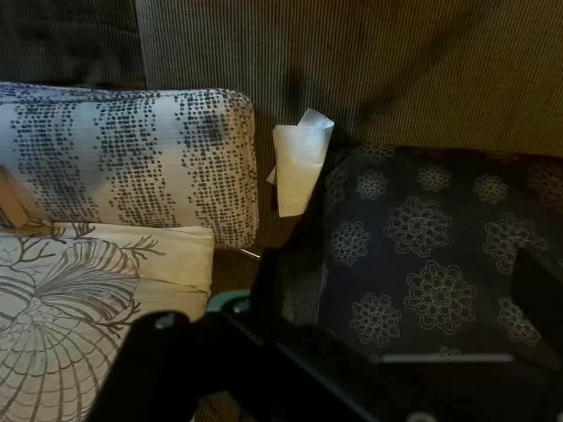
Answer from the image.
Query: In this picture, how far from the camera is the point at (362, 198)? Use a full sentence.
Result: Looking through the camera, the point at (362, 198) is about 0.704m away.
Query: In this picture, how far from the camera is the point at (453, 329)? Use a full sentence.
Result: Looking through the camera, the point at (453, 329) is about 0.587m away.
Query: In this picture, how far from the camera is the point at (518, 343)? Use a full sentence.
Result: Looking through the camera, the point at (518, 343) is about 0.574m away.
